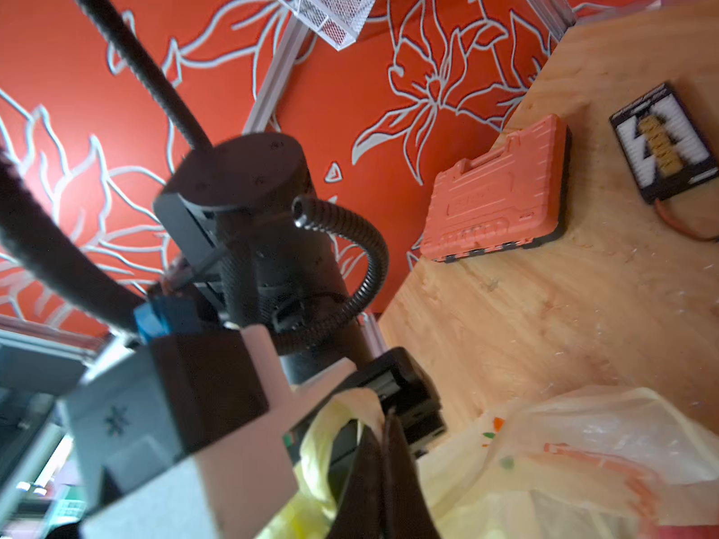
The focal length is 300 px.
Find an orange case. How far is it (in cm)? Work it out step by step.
Pixel: (498, 199)
Opposite edges: (423, 238), (566, 170)
Apparent size = sqrt((566 - 423)^2 + (238 - 170)^2) = 158 px
True size ≈ 27.1 cm
Distance from the camera = focal length * true size / apparent size = 300 * 27.1 / 158 = 51.5 cm
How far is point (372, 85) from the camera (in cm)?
58.7
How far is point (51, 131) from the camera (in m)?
0.485
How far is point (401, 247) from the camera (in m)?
0.754
